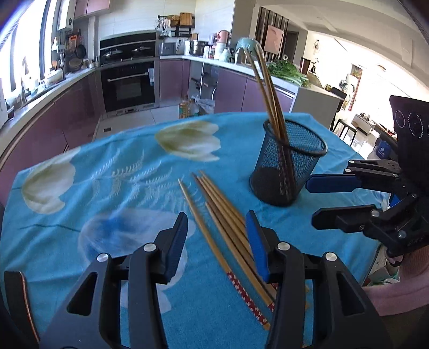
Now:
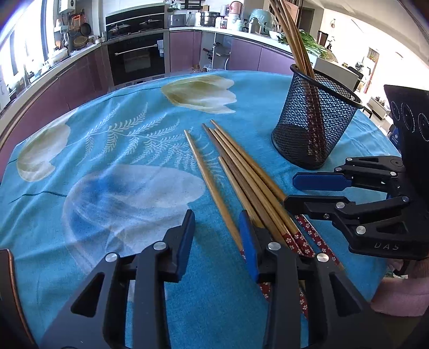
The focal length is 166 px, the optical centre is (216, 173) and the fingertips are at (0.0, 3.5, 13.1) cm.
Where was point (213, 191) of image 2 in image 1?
[202, 229]
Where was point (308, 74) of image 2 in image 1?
[280, 131]
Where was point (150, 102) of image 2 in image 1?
[146, 149]
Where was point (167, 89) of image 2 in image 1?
[161, 137]
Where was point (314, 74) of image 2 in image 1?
[287, 125]
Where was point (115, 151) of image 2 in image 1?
[120, 195]
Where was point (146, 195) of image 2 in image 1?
[150, 233]
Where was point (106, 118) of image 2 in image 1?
[108, 163]
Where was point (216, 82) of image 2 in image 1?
[203, 128]
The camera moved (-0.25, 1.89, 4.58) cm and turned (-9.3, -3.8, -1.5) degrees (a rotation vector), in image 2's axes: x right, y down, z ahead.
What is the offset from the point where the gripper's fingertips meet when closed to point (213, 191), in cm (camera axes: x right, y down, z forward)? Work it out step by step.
Same point in image 1: (202, 229)
Lens distortion: too large to triangulate
Depth by eye: about 14.0 cm
Right of the camera = (x - centre x) * depth / focal length = (213 - 216) * 14.0 / 166 = -0.3 cm
Down from the camera = (y - centre y) * depth / focal length = (191 - 173) * 14.0 / 166 = 1.5 cm
Offset = (right, down, depth) - fingertips = (-0.3, 1.5, 14.0) - (0.0, 3.5, 13.1) = (-0.3, -2.0, 0.9) cm
Between the fingers? maybe
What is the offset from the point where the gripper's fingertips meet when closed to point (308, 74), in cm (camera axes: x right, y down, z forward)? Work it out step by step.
Same point in image 1: (280, 131)
Lens distortion: too large to triangulate
Depth by eye: about 13.7 cm
Right of the camera: about 10.1 cm
Down from the camera: about -10.9 cm
Offset = (right, down, depth) - fingertips = (10.1, -10.9, 13.7) - (0.0, 3.5, 13.1) = (10.1, -14.4, 0.6) cm
Between the fingers? no
